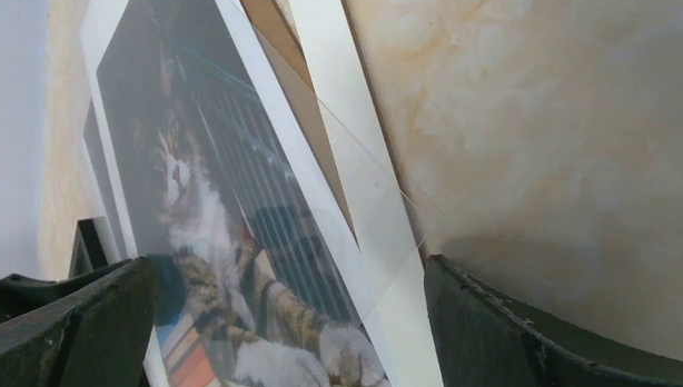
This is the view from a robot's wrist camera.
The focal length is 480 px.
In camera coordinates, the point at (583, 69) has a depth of 114 mm.
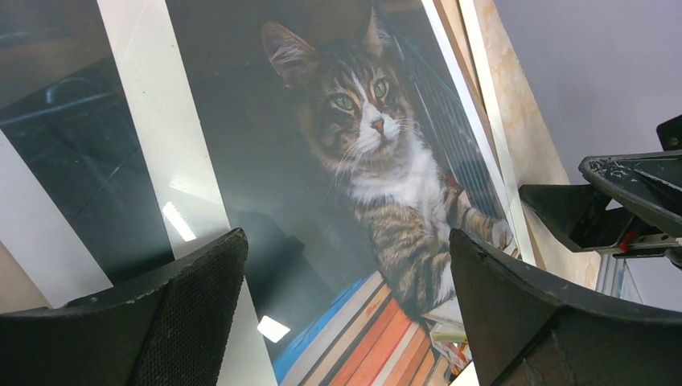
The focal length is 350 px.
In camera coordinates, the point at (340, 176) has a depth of 196 mm.
